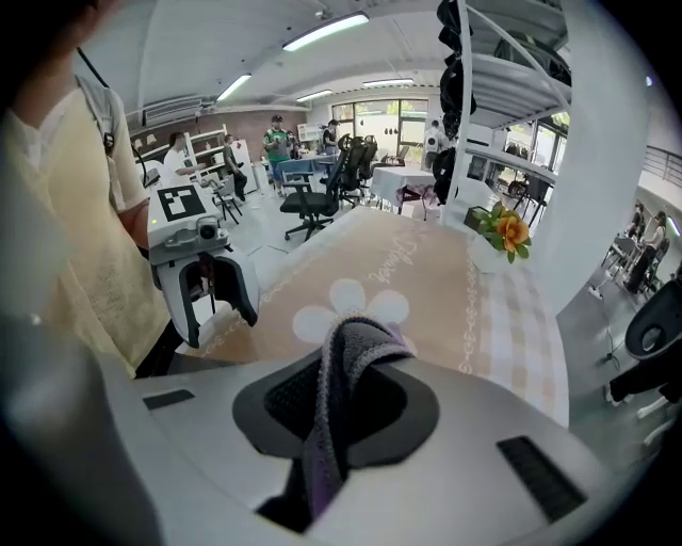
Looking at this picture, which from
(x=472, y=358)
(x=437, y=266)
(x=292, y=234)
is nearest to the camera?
(x=472, y=358)

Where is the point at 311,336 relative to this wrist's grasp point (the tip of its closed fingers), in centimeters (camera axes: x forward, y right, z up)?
(10.6, -3.4, -4.3)

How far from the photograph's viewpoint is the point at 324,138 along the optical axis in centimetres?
313.5

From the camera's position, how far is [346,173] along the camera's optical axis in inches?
83.28

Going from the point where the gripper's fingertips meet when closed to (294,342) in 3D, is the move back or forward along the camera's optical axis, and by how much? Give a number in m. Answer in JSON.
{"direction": "forward", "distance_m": 0.098}

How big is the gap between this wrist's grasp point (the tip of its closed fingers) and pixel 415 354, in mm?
141

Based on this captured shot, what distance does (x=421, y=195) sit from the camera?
6.470 ft

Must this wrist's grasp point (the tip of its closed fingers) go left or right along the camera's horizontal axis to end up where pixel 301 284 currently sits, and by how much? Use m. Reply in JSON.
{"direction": "left", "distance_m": 0.066}

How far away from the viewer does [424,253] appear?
34.1 centimetres

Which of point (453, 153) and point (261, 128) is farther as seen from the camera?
point (261, 128)

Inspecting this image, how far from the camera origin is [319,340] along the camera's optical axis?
207 millimetres

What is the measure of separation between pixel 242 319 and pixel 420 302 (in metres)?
0.29

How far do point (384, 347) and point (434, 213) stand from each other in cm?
247.6

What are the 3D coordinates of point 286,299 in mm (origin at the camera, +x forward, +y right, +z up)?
(264, -94, -54)

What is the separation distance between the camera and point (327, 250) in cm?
36.5

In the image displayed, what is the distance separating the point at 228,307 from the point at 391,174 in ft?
6.75

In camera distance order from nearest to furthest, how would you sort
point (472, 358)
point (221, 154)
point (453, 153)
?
point (472, 358) → point (453, 153) → point (221, 154)

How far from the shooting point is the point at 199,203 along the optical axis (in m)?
0.16

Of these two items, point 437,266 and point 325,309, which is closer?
point 325,309

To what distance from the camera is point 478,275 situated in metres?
0.28

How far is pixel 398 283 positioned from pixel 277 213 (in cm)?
269.0

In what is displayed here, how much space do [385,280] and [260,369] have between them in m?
0.25

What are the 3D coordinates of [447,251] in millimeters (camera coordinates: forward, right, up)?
(343, 251, 39)

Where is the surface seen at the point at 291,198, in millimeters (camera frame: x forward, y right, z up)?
(1603, -529, 731)

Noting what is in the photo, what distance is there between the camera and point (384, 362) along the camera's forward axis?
7.6 cm

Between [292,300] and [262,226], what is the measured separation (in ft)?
7.66

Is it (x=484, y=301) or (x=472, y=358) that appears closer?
(x=472, y=358)
